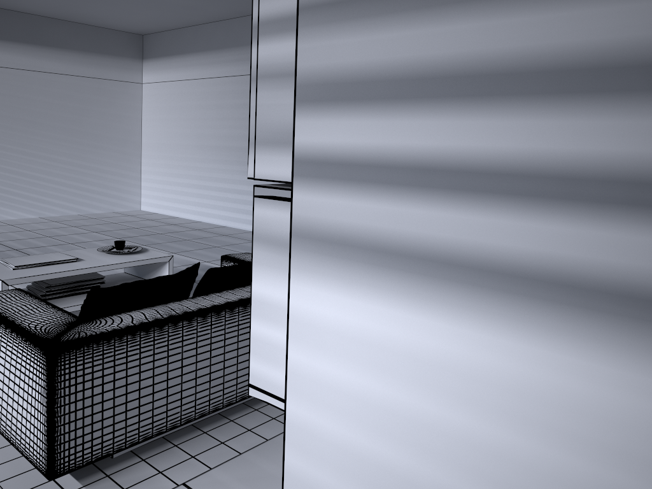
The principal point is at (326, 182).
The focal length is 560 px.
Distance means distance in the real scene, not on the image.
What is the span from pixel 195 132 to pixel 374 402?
8.50 meters

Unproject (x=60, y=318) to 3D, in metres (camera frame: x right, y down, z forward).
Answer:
(-1.05, 0.54, 2.22)

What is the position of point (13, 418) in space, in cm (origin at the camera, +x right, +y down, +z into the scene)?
(-119, 90, 214)

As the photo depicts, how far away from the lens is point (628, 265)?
0.48 meters

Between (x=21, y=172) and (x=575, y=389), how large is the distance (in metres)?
9.23

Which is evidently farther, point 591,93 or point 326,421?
point 326,421

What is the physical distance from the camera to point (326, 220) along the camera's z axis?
0.70 meters

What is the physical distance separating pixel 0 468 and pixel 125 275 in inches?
99.2

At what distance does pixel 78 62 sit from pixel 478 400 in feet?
31.3

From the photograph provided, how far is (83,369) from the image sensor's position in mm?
2006

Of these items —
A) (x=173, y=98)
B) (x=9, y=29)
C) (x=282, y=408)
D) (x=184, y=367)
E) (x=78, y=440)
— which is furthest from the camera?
(x=173, y=98)

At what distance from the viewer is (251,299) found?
1079 millimetres

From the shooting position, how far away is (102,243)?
22.0 feet

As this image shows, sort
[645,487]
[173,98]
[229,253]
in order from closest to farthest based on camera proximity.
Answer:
[645,487]
[229,253]
[173,98]

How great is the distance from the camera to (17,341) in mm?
2094

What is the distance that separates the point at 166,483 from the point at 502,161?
6.71 feet

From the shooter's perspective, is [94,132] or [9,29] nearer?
[9,29]

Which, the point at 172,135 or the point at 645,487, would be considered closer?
the point at 645,487

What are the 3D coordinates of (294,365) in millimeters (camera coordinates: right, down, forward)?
(-42, 243, 746)

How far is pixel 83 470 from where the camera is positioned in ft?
7.01

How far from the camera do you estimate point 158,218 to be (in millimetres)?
9028

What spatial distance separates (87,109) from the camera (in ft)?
29.8

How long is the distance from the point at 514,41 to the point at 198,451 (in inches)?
88.8
